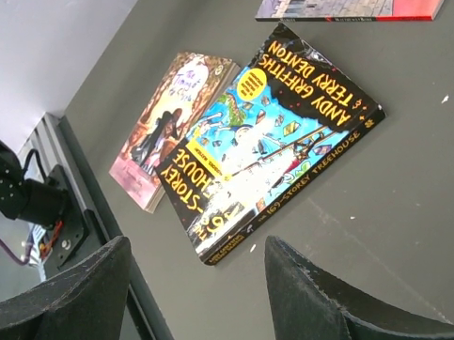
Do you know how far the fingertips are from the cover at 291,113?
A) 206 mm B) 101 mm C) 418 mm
A
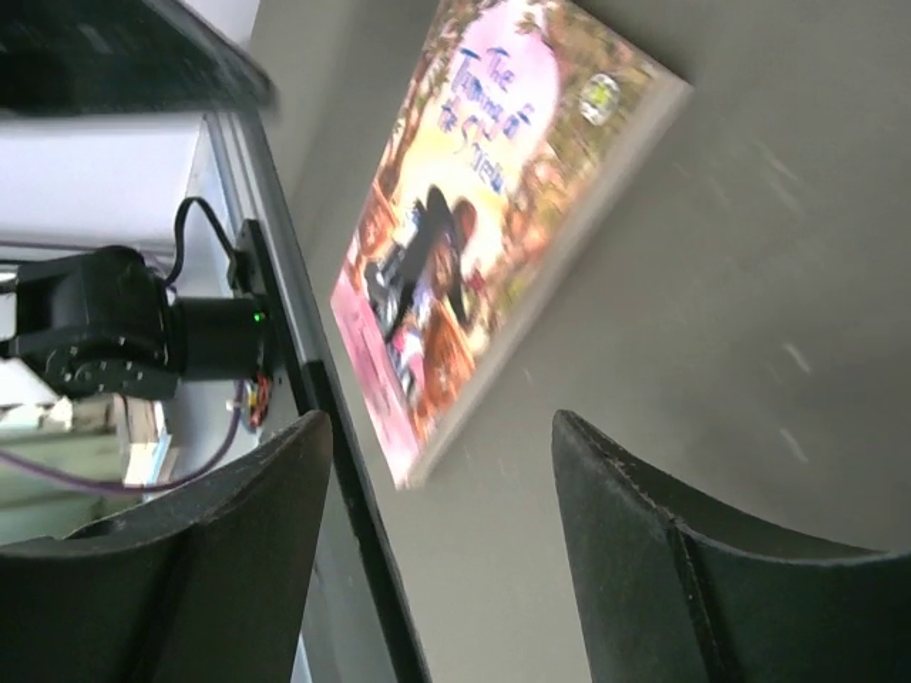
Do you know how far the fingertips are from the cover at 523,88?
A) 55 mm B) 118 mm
B
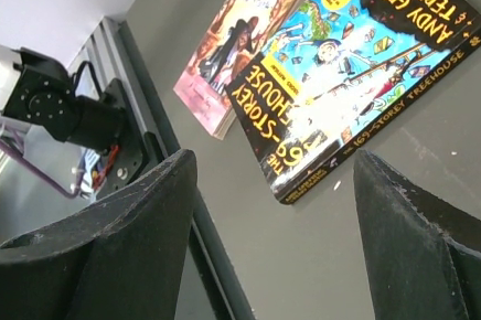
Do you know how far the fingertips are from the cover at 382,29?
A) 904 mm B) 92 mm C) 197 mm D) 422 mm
C
